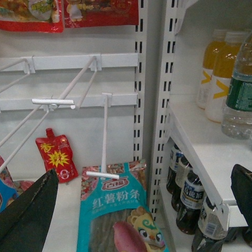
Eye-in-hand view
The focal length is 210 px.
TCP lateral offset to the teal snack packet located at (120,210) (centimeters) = 2.0 left
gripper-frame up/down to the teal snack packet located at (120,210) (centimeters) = 34.9 down
